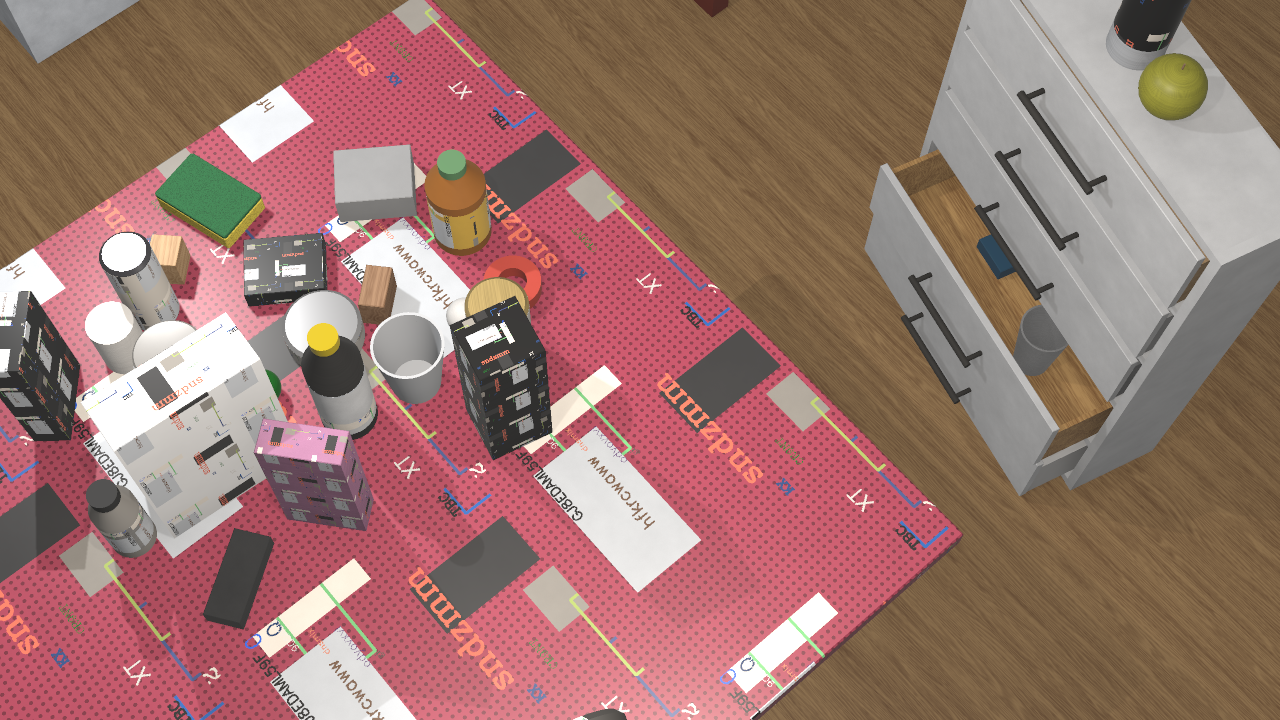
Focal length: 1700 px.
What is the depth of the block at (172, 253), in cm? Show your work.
Real size ≈ 5.3 cm
Edge pixels: (163, 235), (185, 279)
Size in the image = √((185 - 163)² + (279 - 235)²) = 49 px
Depth = focal length · real size / size in the image = 1700 · 5.3 / 49 = 183.9 cm
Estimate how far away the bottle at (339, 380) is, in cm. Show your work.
Real size ≈ 5.8 cm
Edge pixels: (309, 390), (365, 372)
Size in the image = √((365 - 309)² + (390 - 372)²) = 59 px
Depth = focal length · real size / size in the image = 1700 · 5.8 / 59 = 167.1 cm
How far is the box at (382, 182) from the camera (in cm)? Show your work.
Real size ≈ 8.9 cm
Edge pixels: (334, 186), (414, 180)
Size in the image = √((414 - 334)² + (186 - 180)²) = 80 px
Depth = focal length · real size / size in the image = 1700 · 8.9 / 80 = 189.1 cm
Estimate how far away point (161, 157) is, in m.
2.97
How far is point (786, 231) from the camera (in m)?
2.92
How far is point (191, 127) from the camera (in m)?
3.00
